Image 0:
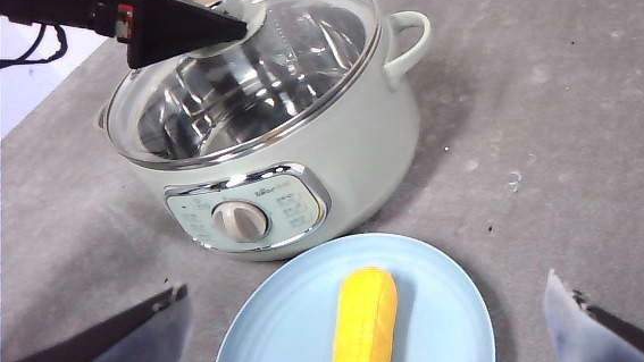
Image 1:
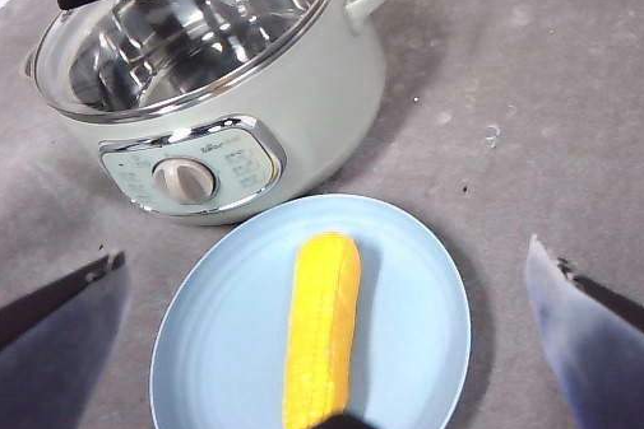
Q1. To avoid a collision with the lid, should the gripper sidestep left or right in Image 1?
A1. right

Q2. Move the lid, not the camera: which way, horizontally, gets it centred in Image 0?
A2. right

